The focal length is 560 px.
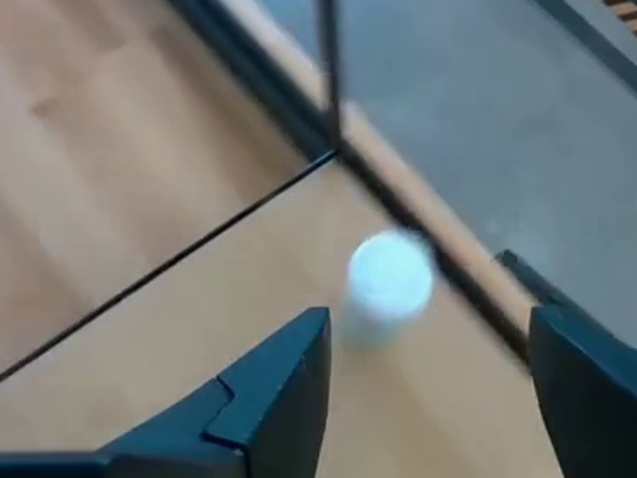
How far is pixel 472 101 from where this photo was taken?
1.31m

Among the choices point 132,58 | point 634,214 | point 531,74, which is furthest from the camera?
point 531,74

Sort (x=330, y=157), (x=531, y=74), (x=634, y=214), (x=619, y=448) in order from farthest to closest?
(x=531, y=74), (x=634, y=214), (x=330, y=157), (x=619, y=448)

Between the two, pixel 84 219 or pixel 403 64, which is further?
pixel 403 64

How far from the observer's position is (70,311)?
0.887 feet

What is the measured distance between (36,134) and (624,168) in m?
1.29

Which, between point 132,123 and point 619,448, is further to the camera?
point 132,123

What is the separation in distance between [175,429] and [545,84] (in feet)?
4.78

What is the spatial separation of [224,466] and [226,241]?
0.614ft

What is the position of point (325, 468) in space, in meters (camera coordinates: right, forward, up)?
(0.003, 0.206, -0.085)

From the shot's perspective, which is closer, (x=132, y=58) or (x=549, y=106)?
(x=132, y=58)

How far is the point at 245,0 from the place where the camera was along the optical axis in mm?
331

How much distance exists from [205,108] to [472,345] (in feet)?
0.63

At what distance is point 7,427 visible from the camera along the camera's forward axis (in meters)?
0.21

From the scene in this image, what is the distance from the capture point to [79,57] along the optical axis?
0.32 m

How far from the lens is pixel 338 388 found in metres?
0.22

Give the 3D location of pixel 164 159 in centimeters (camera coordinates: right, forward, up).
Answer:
(-7.8, 30.1, 4.1)

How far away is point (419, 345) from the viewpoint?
0.22 meters

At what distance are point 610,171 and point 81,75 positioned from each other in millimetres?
1241

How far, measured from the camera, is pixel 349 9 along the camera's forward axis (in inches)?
55.30

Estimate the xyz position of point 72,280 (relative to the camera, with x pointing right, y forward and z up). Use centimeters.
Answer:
(-11.3, 27.6, -2.0)

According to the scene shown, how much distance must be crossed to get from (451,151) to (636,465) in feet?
4.08

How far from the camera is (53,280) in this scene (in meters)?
0.28
